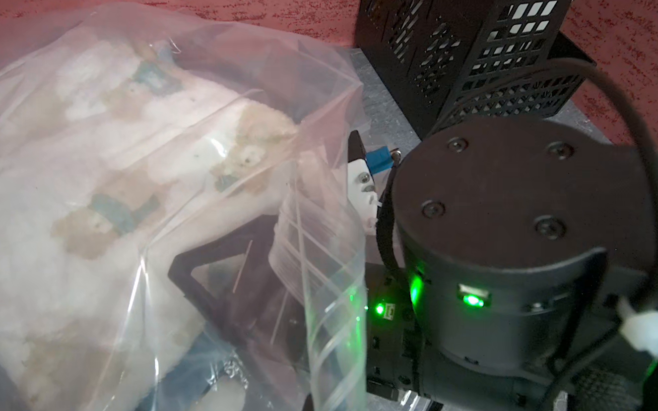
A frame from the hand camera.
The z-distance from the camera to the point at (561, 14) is 0.389m.
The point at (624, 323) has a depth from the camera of 0.075m.
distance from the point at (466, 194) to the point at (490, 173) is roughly 0.010m
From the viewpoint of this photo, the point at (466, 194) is 0.090m away.
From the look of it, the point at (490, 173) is 0.094m from the camera.
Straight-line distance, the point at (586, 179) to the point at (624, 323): 0.033m.
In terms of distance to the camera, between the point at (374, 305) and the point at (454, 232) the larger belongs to the point at (374, 305).
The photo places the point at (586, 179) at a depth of 0.086m.
